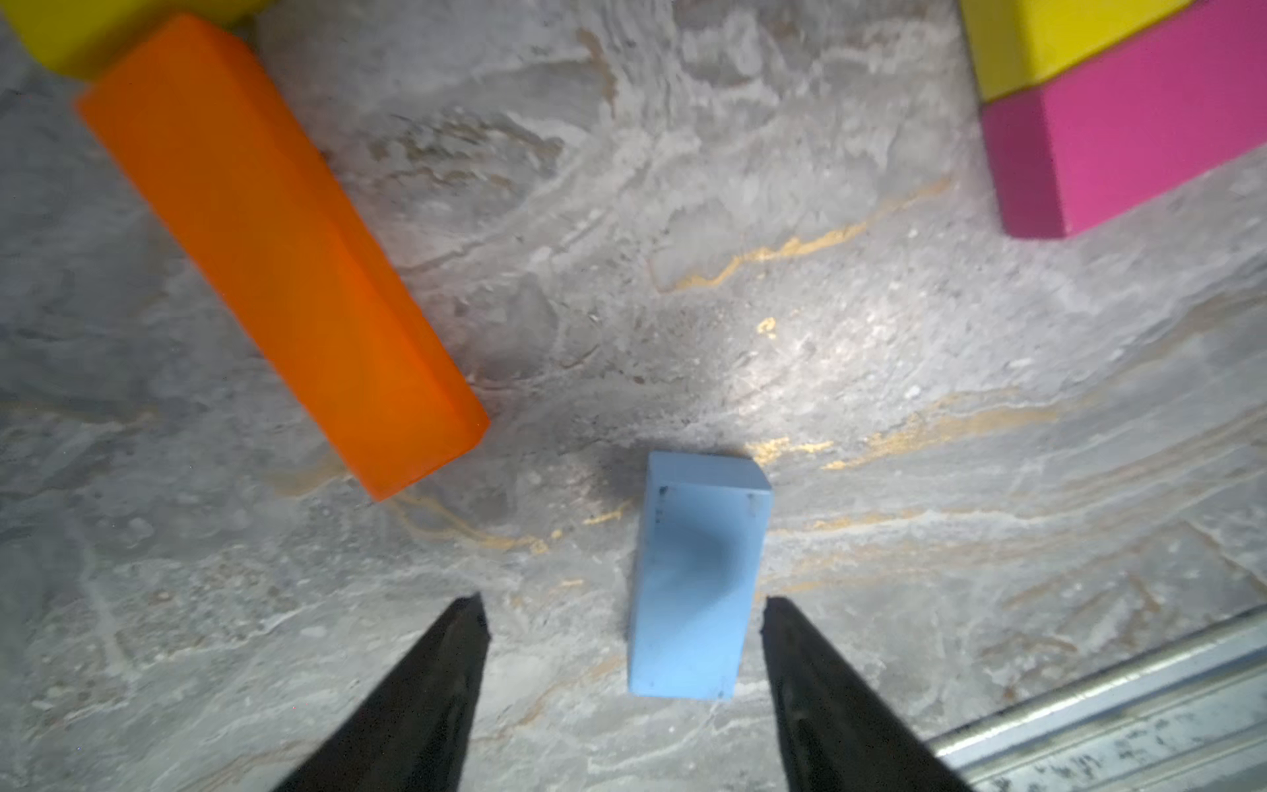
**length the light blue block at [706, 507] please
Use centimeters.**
5.7cm

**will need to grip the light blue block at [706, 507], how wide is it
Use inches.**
1.1in

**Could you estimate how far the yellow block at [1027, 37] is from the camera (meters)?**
0.077m

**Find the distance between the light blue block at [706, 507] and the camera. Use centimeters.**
9.9cm

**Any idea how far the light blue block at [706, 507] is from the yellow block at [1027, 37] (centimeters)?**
10.0cm

